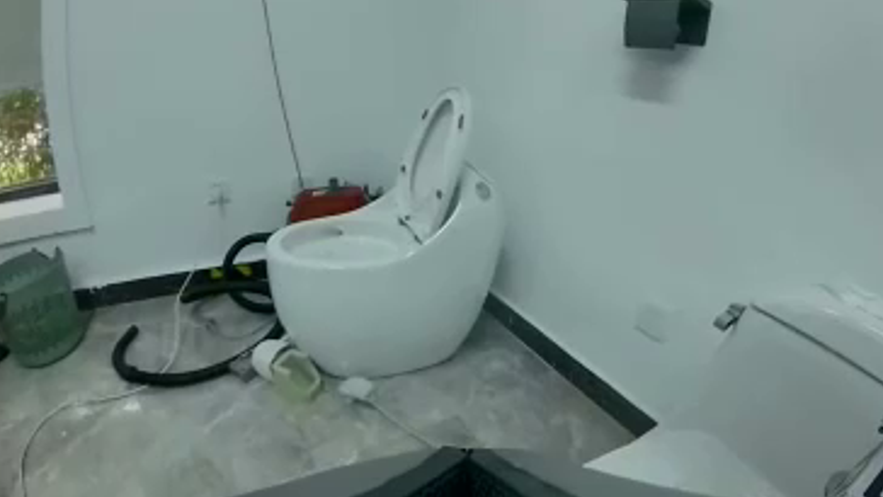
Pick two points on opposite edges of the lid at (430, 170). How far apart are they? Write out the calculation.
True size: about 42.8 cm
Edge pixels: (415, 232), (450, 89)
Size in the image = sqrt((450 - 415)^2 + (232 - 89)^2) = 147 px
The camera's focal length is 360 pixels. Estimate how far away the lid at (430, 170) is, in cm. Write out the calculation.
Distance from the camera = focal length * true size / size in the image = 360 * 42.8 / 147 = 104.8 cm
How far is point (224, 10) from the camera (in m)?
1.064
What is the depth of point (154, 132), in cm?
110.4
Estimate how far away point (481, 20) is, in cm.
124.9
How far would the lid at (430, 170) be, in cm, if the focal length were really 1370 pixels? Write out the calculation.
Distance from the camera = focal length * true size / size in the image = 1370 * 42.8 / 147 = 398.9 cm
